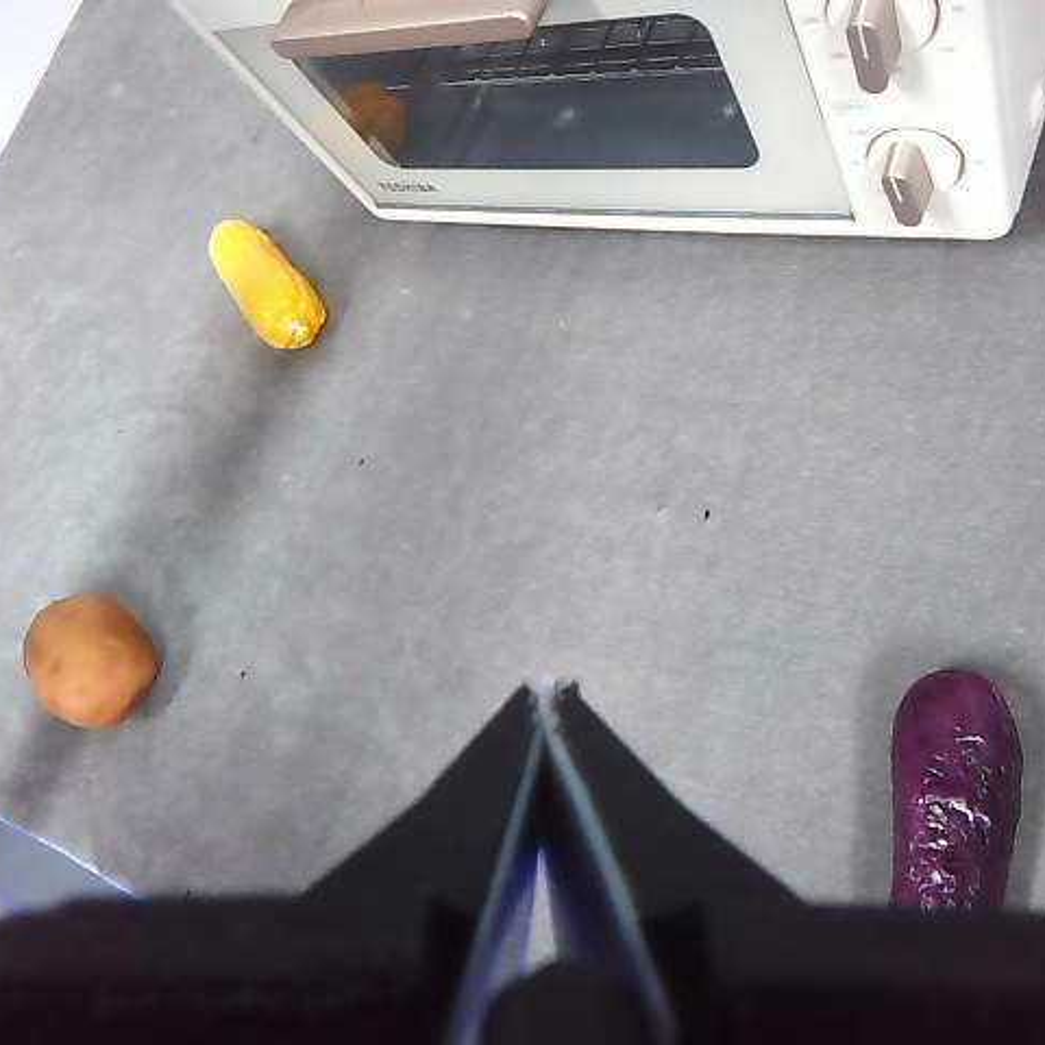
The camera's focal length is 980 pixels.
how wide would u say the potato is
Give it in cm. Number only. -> 8.0
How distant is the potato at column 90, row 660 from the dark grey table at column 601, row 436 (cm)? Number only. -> 30.6
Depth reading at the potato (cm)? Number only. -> 54.0
